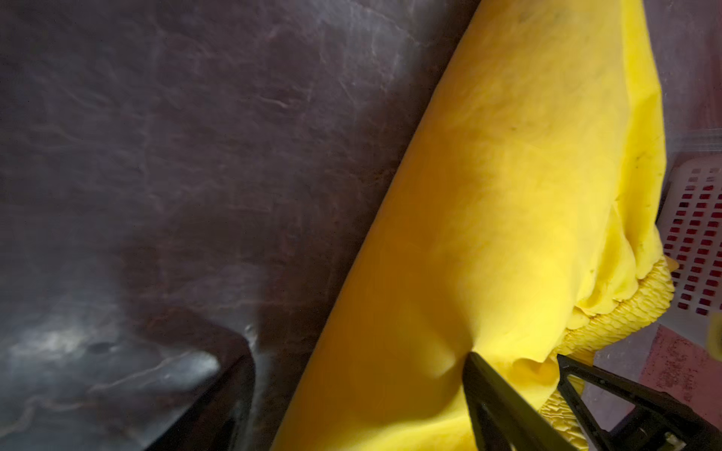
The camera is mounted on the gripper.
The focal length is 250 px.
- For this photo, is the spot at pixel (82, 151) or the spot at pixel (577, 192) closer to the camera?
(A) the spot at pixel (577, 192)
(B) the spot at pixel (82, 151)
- B
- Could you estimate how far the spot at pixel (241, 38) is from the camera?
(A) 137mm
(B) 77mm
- B
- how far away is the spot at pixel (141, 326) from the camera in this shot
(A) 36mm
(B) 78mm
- B
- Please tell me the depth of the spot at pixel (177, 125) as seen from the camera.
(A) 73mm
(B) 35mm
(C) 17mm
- A
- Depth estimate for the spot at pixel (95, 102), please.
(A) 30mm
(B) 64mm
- B
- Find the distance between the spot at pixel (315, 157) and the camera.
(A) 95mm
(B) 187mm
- A
